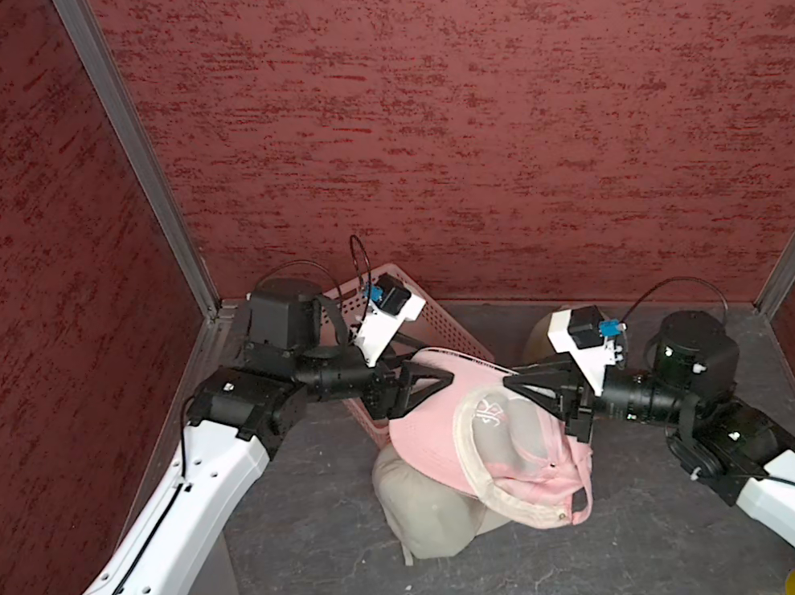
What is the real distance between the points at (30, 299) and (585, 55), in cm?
84.0
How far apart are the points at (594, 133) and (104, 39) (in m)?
0.76
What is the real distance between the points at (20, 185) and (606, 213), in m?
0.90
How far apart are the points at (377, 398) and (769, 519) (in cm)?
38.8
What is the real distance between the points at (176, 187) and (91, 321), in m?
0.31
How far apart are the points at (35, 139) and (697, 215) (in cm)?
105.9
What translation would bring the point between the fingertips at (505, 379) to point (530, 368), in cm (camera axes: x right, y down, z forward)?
2.7, -1.2, -1.9
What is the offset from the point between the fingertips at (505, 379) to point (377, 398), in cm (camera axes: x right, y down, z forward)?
-13.8, 1.9, -3.4
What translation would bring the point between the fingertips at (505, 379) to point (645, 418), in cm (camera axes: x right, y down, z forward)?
13.9, 3.8, -5.6
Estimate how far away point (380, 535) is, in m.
0.91
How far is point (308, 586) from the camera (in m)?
0.86
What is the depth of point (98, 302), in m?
0.89
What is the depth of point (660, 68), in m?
0.89
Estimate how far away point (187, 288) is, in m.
1.20
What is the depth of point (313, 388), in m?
0.59
